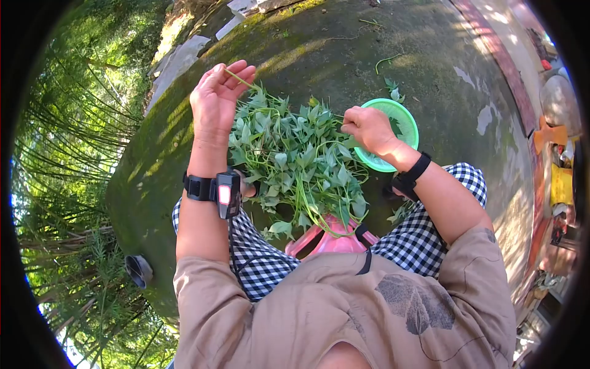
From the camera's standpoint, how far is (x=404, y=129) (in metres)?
0.68

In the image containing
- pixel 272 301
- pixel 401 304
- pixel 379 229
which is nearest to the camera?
pixel 401 304

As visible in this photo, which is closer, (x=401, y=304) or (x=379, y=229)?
(x=401, y=304)

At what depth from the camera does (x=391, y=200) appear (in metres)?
0.74

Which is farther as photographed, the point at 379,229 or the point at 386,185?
the point at 379,229

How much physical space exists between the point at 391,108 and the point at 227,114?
0.67m

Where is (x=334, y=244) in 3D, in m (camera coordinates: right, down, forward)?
(0.094, 0.170, 0.532)

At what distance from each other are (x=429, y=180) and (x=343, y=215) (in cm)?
33.4

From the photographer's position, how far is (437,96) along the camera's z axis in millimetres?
679

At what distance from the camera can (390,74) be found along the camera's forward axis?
69.7 centimetres

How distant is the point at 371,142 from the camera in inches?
12.19

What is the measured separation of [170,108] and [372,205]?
1149 millimetres

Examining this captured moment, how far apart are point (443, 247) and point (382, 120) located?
28.3 cm

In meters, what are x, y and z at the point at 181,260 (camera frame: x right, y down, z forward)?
(-0.196, 0.121, 0.244)

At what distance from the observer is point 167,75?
1.34 meters

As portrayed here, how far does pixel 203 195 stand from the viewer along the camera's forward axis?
0.26 meters

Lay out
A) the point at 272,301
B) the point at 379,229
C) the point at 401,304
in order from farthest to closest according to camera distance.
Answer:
the point at 379,229 > the point at 272,301 > the point at 401,304

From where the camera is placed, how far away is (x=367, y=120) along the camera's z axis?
298 millimetres

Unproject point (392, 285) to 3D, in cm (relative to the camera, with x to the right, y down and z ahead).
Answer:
(12.7, 14.0, 21.8)

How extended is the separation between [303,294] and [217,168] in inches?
8.79

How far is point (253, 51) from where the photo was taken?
742 millimetres

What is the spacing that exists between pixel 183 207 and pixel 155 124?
99.0 cm

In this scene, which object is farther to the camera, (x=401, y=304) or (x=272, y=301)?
(x=272, y=301)
